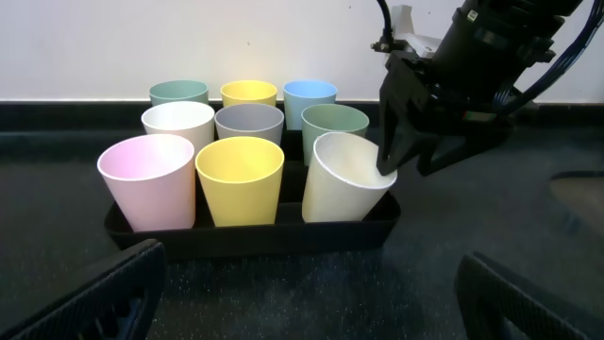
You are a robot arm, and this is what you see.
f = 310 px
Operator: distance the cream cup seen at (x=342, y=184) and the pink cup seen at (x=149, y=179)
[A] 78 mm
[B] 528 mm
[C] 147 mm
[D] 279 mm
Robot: C
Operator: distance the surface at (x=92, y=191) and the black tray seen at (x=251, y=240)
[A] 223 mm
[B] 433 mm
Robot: A
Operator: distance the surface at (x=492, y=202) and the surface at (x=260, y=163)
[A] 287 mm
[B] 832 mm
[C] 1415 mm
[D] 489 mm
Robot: A
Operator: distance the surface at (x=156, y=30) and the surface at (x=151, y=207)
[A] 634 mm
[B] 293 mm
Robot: B
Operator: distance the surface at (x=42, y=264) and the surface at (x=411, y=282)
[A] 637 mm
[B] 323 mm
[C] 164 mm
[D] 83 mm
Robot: B
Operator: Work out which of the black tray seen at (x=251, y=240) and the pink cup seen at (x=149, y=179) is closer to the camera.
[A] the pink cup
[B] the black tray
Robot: A
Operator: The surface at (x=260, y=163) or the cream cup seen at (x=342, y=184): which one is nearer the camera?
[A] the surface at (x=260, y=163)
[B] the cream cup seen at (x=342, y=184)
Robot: B
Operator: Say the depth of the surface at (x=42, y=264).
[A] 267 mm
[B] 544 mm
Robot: A
